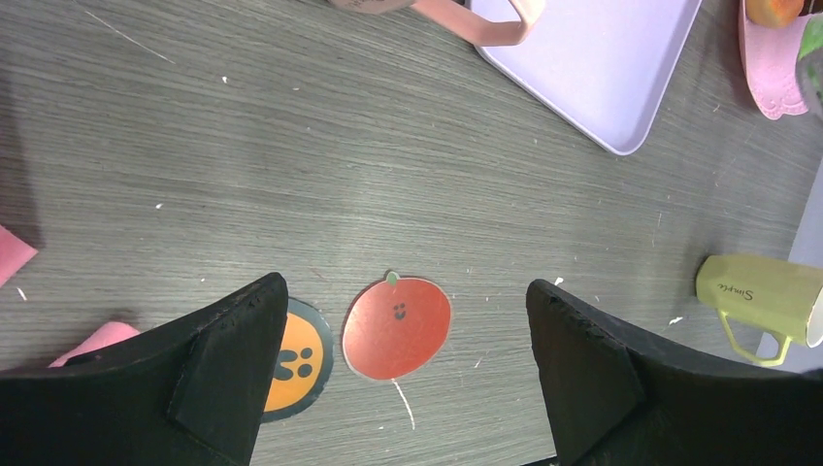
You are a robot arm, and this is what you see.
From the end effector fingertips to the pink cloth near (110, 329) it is 6.2 inches.
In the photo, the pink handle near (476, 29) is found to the right of the gripper.
